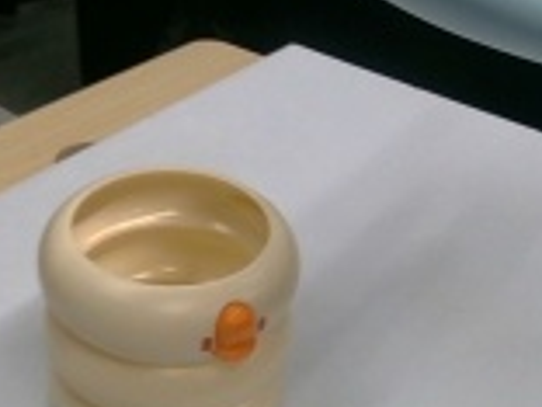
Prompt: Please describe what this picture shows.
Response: A rounded, ribbed container with an open top and a small beak-like decoration stands on a plain pale surface, with a wooden surface and a dark area behind it.

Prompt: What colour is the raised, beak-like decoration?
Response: The decoration is orange.

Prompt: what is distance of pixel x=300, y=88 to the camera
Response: Roughly 63.1 cm.

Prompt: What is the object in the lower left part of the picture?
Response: An open-topped, cup-like container

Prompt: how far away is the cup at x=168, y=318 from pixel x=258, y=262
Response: Roughly 4.0 cm.

